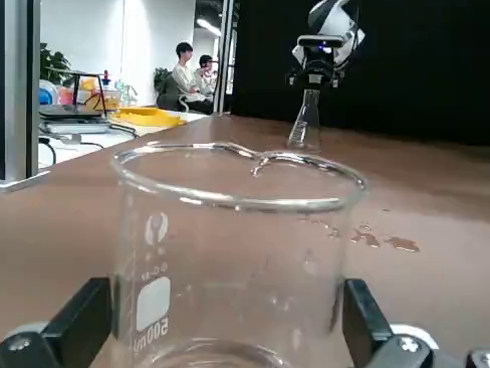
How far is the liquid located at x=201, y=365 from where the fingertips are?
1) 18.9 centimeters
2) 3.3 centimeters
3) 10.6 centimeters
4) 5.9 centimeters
2)
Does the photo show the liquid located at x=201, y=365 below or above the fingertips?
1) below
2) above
1)
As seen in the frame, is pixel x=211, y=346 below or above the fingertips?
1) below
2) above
1)
